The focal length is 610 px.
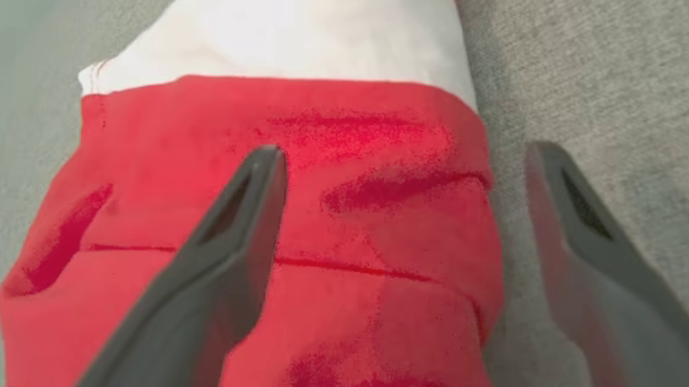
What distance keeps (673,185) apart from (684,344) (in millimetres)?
59

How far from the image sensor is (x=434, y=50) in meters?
0.144

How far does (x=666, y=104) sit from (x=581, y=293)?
0.193 feet

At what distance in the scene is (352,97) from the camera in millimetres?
142

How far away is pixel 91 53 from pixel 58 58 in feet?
0.166

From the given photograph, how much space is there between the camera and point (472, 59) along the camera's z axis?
15.1cm

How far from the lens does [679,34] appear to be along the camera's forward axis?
118 millimetres

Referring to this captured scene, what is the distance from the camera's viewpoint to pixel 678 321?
7.2 cm

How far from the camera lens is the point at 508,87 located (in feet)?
0.473

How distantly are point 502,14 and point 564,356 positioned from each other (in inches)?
3.20

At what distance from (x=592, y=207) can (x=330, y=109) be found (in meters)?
0.070

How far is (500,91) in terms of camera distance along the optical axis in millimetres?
145

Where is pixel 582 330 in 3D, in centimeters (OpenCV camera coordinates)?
(3.2, 1.8, 8.3)

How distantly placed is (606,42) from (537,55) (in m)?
0.016

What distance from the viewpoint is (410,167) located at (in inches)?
5.48

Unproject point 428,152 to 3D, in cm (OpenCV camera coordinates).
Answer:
(1.9, -1.0, 13.9)

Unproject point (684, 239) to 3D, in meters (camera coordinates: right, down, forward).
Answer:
(0.066, 0.009, 0.116)

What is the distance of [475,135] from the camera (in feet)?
0.465
